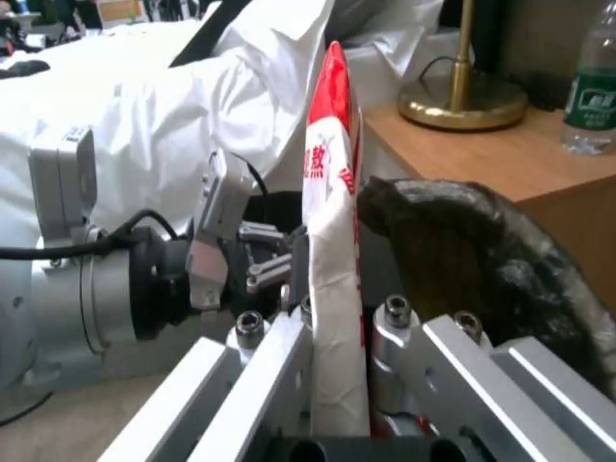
### camera to the spot at (567, 157) distance pls
In cm, please. No need to be exact.
41 centimetres

### Where along the depth axis is the spot at (256, 90), counting from the camera? In cm, please. No need to be exact.
54 centimetres

### From this vantage point, how far off is the spot at (55, 367)? In cm, please. No need to be exact.
24 centimetres

